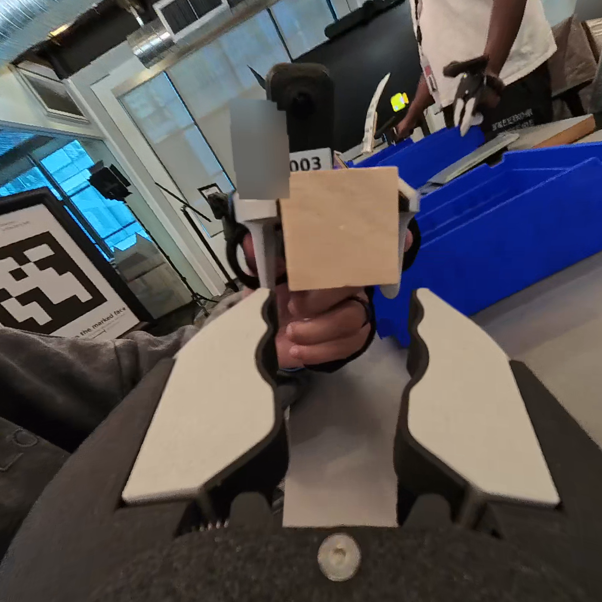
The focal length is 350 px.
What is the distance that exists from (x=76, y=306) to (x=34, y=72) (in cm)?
472.2

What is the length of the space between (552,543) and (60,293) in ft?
2.54

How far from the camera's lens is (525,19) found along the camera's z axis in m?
0.95

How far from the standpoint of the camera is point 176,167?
5.17 meters

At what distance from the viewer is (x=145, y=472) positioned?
67 mm

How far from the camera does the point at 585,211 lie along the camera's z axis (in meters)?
0.32

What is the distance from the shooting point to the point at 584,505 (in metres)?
0.05

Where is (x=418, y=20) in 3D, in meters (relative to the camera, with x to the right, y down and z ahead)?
(0.416, -0.956, 1.190)

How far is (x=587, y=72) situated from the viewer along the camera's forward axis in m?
1.96

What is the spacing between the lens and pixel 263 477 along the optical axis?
0.234ft

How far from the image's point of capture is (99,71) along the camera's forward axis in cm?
444.7

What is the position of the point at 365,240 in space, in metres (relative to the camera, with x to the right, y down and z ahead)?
(0.023, -0.020, 0.115)

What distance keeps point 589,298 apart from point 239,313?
0.34m

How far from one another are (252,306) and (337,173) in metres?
0.05

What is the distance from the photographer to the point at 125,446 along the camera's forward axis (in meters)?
0.07

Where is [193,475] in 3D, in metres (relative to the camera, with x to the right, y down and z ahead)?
(-0.019, 0.032, 0.065)

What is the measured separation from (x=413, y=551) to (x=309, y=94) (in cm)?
25.5
